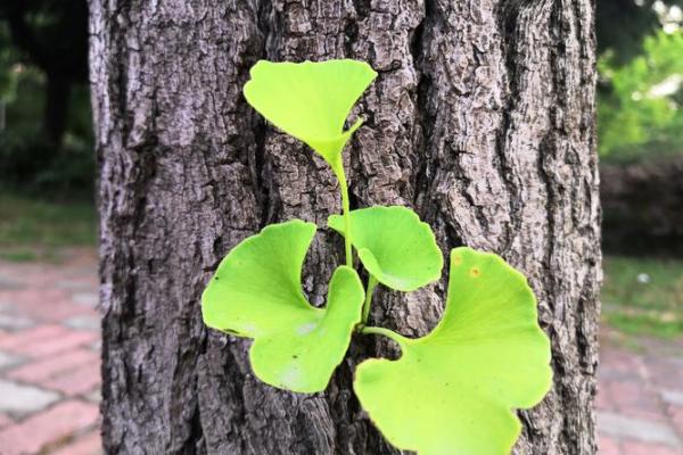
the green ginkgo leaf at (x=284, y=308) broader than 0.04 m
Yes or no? Yes
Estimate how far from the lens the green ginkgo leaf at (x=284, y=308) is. About 0.400 m
